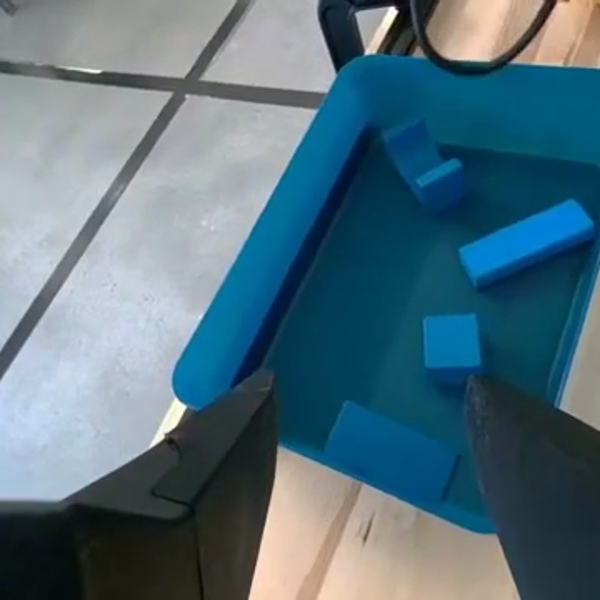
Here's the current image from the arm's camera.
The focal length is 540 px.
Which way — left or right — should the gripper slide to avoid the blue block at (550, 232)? left
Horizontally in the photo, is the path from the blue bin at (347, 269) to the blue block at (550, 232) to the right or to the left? right
